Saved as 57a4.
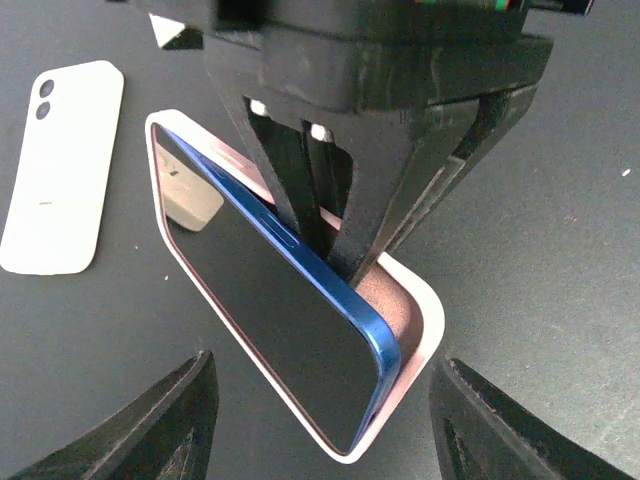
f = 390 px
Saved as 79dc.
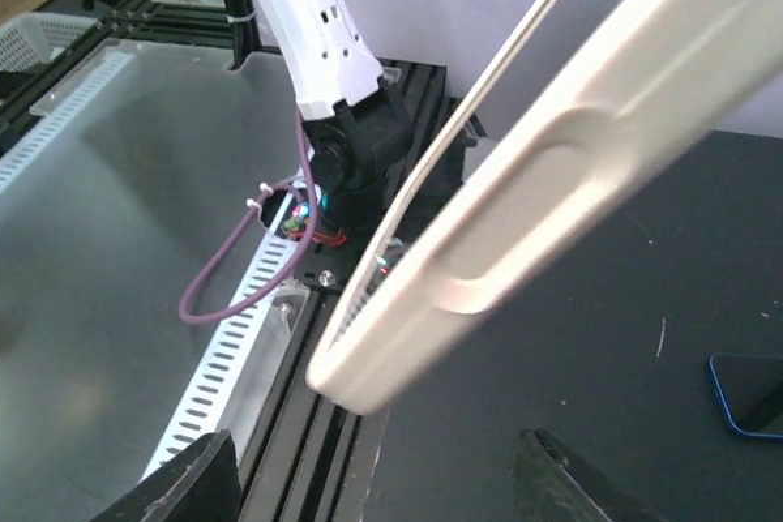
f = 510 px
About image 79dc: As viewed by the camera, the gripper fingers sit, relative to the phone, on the left.
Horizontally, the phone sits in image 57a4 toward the left.
